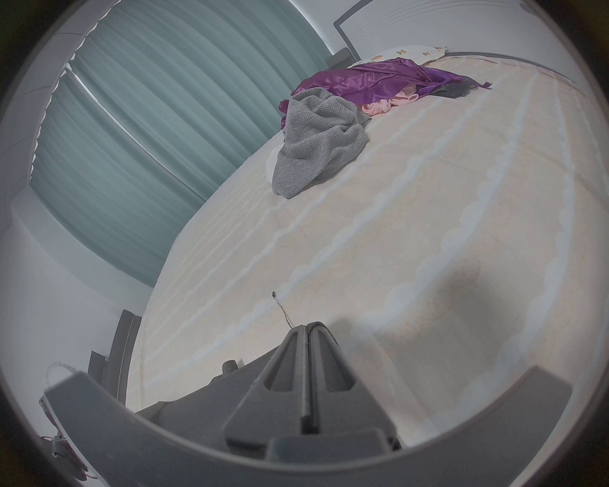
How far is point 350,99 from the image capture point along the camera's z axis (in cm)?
26.1

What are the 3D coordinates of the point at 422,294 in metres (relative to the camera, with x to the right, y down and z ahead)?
(0.076, 0.032, 0.089)

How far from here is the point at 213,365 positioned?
157 mm

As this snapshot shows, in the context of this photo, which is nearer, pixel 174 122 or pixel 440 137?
pixel 440 137

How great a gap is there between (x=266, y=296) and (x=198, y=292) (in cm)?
21.1

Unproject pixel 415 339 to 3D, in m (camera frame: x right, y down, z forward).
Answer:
(0.067, 0.057, 0.078)

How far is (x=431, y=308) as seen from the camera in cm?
8.1

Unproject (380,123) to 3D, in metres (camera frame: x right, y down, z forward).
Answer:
(0.139, -0.219, 0.242)

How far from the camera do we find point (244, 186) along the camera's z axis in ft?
1.720

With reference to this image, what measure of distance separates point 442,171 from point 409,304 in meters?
0.130

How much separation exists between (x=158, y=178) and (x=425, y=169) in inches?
70.38

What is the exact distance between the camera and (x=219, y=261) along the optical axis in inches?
11.80

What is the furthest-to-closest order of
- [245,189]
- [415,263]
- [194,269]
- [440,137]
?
[245,189]
[194,269]
[440,137]
[415,263]

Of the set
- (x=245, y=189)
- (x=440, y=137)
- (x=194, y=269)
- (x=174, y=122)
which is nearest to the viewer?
(x=440, y=137)

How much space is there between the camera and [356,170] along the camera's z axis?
199 millimetres

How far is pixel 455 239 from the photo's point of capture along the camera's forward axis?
9.1 cm

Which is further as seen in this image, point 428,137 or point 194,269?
point 194,269

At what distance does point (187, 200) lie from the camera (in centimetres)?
131.6

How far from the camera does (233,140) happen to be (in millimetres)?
1149

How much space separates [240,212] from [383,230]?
0.340 metres

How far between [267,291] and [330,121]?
0.248m

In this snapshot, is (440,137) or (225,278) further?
(225,278)

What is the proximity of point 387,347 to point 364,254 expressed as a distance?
7.3 cm
